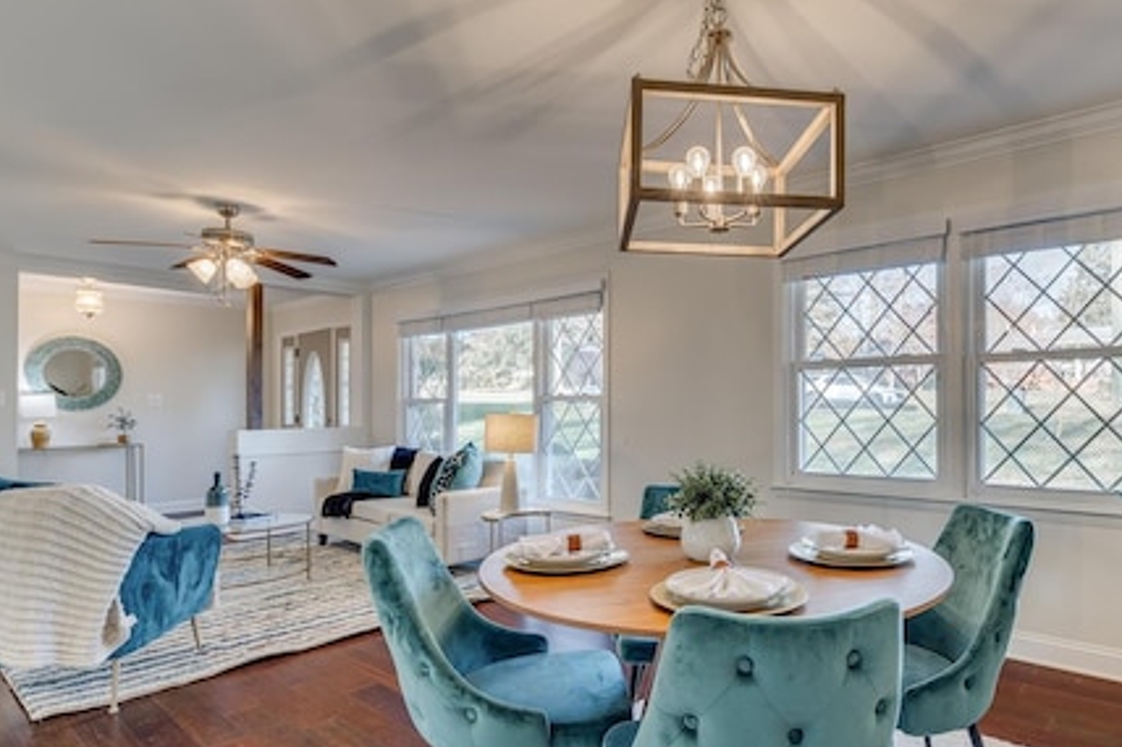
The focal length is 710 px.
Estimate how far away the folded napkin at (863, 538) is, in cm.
198.6
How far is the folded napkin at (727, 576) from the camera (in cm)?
151.1
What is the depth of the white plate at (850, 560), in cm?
184.9
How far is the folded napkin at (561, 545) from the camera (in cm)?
193.9
